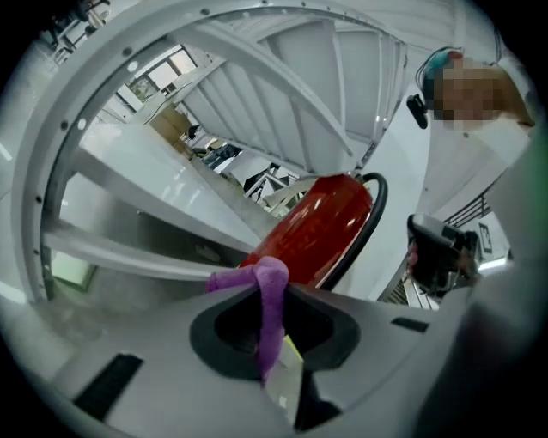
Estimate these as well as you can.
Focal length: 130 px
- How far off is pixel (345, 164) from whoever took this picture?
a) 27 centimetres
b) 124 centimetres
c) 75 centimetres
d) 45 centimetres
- d)
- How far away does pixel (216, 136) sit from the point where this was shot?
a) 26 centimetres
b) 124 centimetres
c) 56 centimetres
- b)
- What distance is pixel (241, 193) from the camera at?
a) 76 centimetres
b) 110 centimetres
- a)
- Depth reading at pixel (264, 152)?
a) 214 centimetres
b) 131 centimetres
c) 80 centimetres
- c)
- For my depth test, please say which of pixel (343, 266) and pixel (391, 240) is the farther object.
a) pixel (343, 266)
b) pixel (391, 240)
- b)
